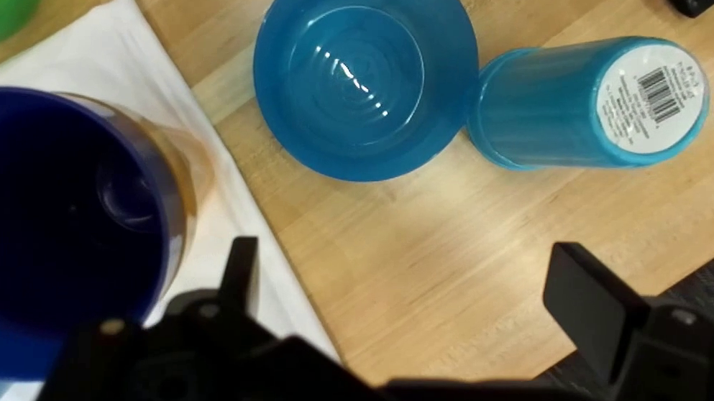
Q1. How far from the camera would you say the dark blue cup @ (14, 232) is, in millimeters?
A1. 210 mm

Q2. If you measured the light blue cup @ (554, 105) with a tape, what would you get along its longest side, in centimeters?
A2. 11.1 cm

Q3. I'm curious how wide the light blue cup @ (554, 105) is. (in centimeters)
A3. 5.5 cm

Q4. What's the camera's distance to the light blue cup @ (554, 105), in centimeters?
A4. 23.7 cm

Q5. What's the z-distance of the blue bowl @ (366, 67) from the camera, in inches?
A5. 12.8 in

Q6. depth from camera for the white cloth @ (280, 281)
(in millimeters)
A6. 342 mm

